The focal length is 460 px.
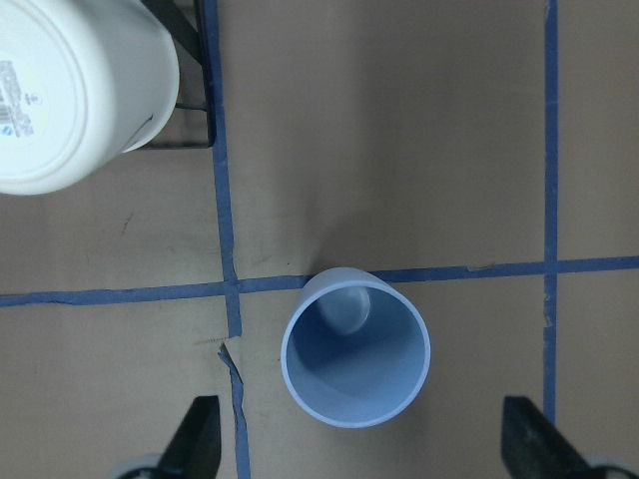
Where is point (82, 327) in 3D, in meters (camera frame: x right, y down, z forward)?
(-0.175, 0.063, 0.339)

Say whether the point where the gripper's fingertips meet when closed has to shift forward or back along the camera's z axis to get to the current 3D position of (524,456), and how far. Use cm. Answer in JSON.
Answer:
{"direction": "back", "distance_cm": 3.1}

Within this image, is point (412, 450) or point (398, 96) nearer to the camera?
point (398, 96)

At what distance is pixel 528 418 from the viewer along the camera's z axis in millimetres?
128

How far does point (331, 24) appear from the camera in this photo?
12.71 inches

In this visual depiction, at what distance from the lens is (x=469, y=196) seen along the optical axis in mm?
343

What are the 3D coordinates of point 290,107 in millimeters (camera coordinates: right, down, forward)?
(-23, -95, 328)

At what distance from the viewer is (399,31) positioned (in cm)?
32.6

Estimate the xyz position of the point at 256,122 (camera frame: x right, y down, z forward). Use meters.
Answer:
(-0.047, -0.084, 0.328)

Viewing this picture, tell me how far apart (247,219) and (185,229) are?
0.045 meters

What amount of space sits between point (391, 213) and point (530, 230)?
106mm

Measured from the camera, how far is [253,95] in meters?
0.326

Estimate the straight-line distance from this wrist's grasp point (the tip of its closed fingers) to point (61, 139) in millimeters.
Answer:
148

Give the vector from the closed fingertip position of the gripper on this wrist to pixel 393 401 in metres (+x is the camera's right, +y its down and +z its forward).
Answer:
(0.027, 0.031, 0.096)

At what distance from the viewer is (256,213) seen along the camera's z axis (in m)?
0.336

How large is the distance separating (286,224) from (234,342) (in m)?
0.097

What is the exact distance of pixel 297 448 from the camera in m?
0.360

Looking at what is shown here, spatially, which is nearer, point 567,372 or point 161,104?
point 161,104

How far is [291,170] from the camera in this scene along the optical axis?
333mm

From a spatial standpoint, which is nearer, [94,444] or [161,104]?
[161,104]

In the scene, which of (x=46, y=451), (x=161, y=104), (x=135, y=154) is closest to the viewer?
(x=161, y=104)

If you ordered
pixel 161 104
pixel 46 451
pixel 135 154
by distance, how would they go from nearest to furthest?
pixel 161 104, pixel 135 154, pixel 46 451

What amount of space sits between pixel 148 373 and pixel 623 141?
0.394 m

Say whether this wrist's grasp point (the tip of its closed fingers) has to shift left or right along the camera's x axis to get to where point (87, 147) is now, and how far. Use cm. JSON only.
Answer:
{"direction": "left", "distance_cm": 10.3}

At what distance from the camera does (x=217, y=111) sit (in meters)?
0.325

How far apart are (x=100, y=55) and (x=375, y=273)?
0.764 feet

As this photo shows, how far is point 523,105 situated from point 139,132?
26.5cm
